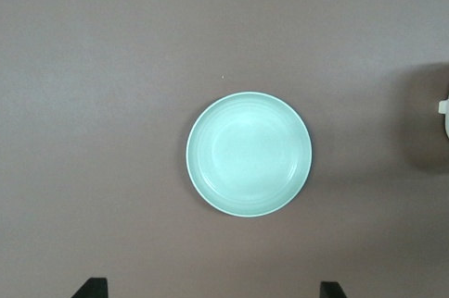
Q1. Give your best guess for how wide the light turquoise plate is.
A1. 7.5 inches

